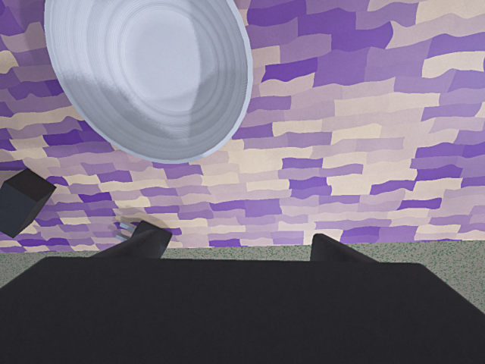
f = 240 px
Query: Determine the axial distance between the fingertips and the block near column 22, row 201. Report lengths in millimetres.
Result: 113 millimetres.
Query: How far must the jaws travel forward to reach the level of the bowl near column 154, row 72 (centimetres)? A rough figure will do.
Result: 8 centimetres.
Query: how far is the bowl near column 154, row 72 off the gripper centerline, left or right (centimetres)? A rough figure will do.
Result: 6 centimetres left.
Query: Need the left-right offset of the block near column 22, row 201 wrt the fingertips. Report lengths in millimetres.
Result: 211 millimetres left.
